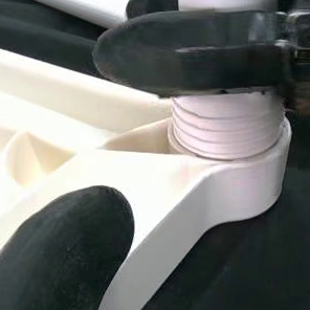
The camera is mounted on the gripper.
The surface at (250, 39) is how far from the camera?
=> roughly 12.0 centimetres
what is distance of the corner socket at (242, 173) to the camera
=> roughly 17.0 centimetres
Any idea how far the corner socket at (242, 173) is from the surface at (290, 183)?
=> roughly 4.4 centimetres
Out of the surface at (277, 111) and the surface at (8, 286), which is closer in?
=> the surface at (8, 286)
